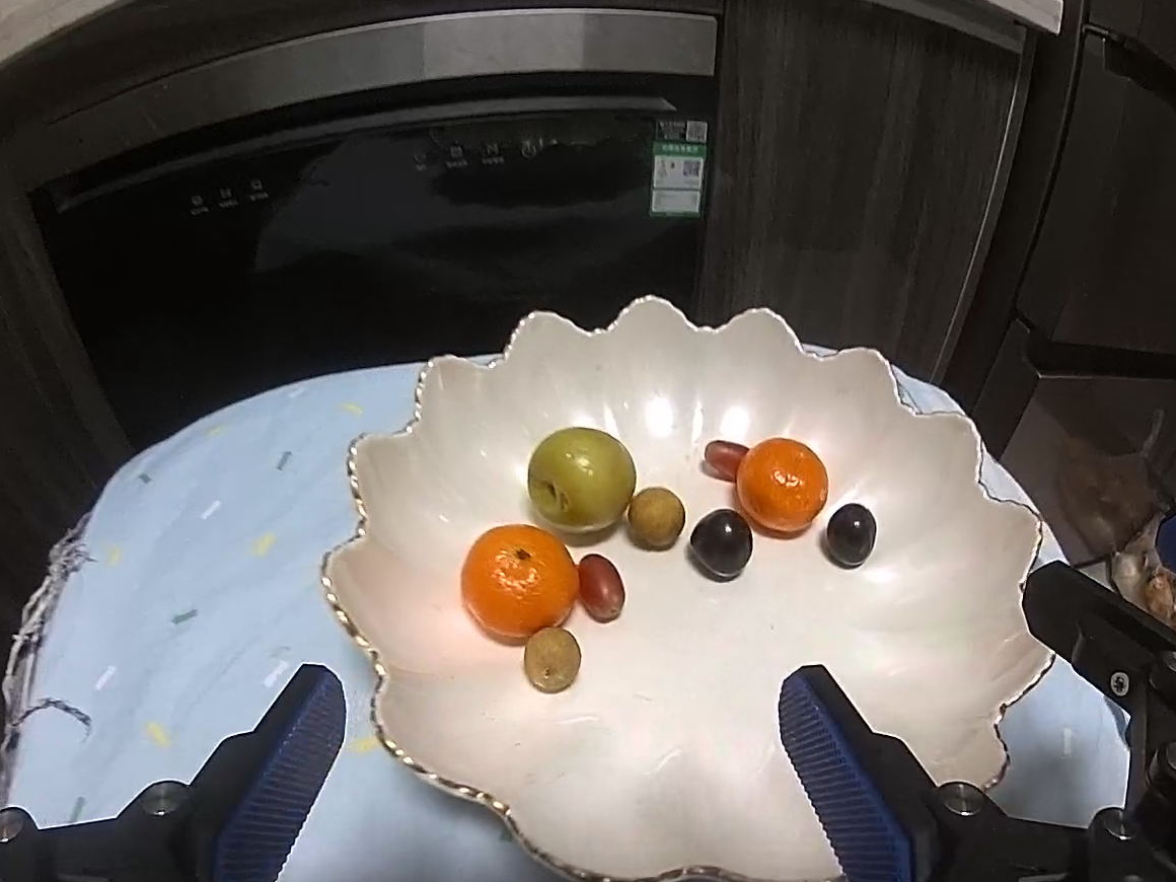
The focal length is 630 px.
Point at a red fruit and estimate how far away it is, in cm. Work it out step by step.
Location: (599, 586)
Endpoints: (600, 555), (602, 622)
Apparent size = sqrt((602 - 600)^2 + (622 - 555)^2) = 67 px
True size: about 2.7 cm
Depth = focal length * true size / apparent size = 630 * 2.7 / 67 = 25.4 cm
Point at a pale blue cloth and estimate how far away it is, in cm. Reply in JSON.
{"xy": [193, 543], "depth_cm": 29.2}
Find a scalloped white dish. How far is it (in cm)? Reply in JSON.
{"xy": [669, 756], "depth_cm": 21.2}
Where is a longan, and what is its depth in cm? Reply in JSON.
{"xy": [550, 659], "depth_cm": 22.8}
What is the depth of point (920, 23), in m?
0.343
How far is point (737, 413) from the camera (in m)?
0.322
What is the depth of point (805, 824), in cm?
16.9
